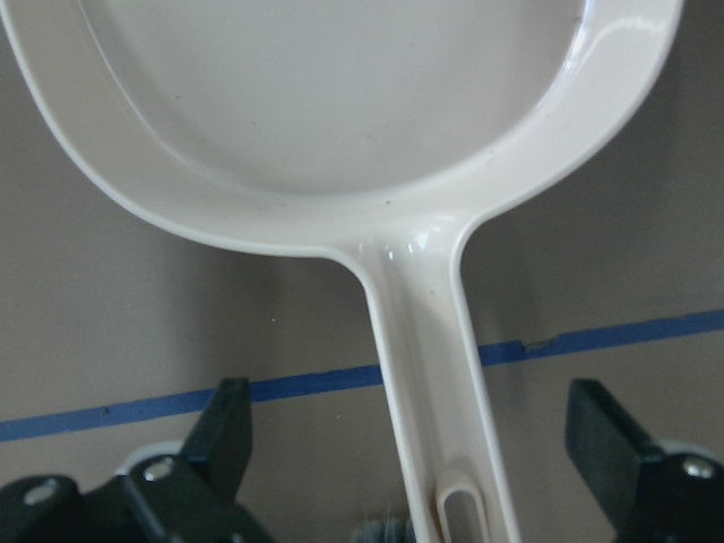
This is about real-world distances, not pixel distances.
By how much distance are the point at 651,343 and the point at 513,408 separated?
0.222ft

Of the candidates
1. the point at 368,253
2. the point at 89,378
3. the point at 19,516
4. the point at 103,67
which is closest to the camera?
the point at 19,516

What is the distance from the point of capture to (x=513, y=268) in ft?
0.748

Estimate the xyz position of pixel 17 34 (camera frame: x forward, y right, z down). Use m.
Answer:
(0.191, -0.129, -0.087)

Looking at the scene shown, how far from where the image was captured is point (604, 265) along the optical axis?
0.229 meters

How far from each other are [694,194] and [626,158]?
0.034 meters

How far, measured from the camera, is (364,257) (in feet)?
0.608

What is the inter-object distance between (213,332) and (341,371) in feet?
0.191

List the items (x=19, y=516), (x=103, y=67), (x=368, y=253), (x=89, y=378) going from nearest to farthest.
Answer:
(x=19, y=516) < (x=368, y=253) < (x=103, y=67) < (x=89, y=378)

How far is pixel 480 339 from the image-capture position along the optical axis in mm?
231

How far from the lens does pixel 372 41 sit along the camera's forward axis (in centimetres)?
21.5

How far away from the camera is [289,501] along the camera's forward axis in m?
0.236

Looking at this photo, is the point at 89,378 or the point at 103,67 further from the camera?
the point at 89,378

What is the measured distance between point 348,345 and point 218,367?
0.190 feet

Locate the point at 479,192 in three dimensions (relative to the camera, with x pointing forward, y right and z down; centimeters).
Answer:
(20.5, 4.4, -3.0)

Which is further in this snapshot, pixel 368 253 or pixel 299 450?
pixel 299 450

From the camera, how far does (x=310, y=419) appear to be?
23.2 centimetres

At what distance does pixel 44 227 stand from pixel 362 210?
0.136 meters

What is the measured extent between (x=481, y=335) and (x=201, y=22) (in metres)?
0.175

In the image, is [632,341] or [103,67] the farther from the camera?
[632,341]

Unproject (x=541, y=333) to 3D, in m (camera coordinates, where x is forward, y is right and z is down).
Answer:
(0.231, 0.077, 0.028)

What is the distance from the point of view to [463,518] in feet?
0.526

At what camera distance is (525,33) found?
21.7 centimetres
